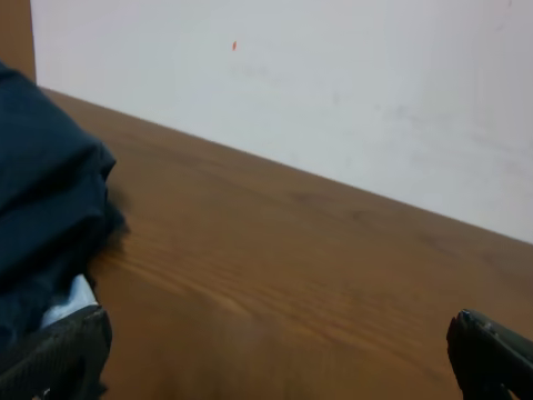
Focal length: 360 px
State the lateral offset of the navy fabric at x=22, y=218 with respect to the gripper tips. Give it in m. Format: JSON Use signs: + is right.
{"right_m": -0.176}
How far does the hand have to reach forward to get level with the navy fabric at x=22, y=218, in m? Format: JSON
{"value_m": 0.140}
